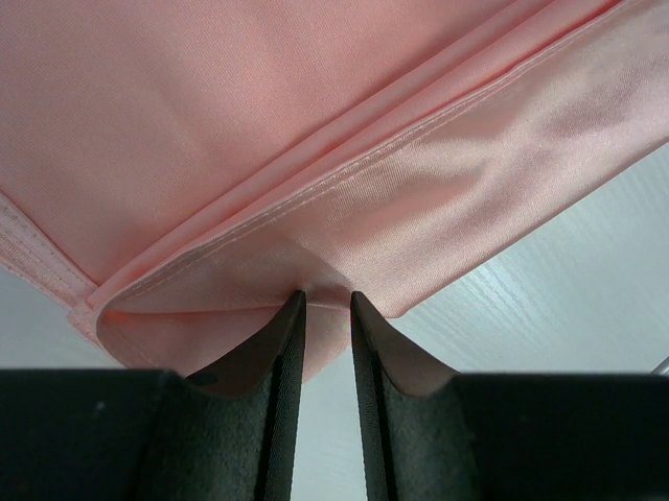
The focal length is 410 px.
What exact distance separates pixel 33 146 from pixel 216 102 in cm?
4.9

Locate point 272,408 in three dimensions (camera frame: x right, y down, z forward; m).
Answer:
(-0.011, 0.027, 0.072)

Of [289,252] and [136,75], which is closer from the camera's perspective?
[136,75]

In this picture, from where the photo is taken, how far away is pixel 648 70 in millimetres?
147

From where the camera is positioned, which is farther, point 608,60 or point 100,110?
point 608,60

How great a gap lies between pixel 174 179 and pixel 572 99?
5.36 inches

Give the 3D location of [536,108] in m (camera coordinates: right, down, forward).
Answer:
(0.070, -0.050, 0.141)

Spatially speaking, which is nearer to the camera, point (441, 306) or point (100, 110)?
point (100, 110)

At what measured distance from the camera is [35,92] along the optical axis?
3.99 inches

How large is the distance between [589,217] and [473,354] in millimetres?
83

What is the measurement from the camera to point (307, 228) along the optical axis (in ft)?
0.437

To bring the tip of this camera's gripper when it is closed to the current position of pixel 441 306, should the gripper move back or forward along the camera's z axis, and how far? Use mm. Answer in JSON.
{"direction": "forward", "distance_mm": 30}

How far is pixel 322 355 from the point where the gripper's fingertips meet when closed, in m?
0.028

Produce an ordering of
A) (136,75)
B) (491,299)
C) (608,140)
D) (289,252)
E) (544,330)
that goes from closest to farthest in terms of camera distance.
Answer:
(136,75) < (289,252) < (608,140) < (491,299) < (544,330)

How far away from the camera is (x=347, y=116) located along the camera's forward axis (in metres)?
0.125

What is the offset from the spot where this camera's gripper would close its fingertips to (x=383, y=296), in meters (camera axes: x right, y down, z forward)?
(0.022, -0.001, 0.010)

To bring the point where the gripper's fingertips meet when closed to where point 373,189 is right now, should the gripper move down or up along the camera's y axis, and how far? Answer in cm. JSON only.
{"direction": "up", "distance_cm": 3.9}

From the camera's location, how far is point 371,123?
127mm

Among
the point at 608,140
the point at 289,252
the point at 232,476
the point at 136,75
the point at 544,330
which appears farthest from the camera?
the point at 544,330

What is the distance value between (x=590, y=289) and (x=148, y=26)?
0.220 m

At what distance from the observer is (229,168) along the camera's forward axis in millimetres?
122

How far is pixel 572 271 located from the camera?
0.647ft

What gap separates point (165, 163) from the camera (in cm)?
11.6

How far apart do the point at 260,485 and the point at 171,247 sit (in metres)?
0.076

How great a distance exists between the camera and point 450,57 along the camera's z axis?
127mm

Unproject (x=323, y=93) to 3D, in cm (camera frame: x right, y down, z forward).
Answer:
(-0.4, -4.8, 12.2)

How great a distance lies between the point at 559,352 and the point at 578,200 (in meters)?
0.093
